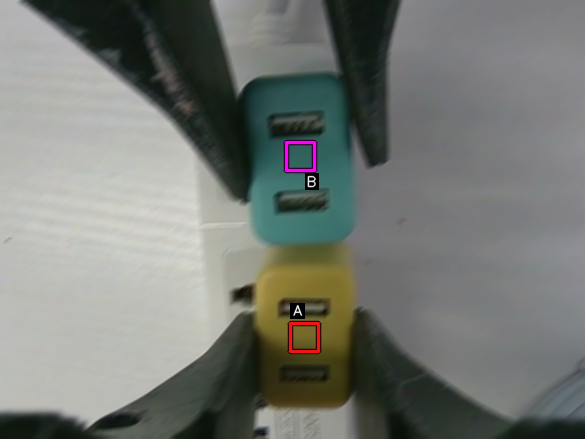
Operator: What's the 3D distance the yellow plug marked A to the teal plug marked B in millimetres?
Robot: 45 mm
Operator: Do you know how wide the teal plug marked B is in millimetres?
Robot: 23 mm
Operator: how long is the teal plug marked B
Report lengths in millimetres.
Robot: 39 mm
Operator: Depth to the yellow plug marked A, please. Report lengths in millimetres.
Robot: 132 mm
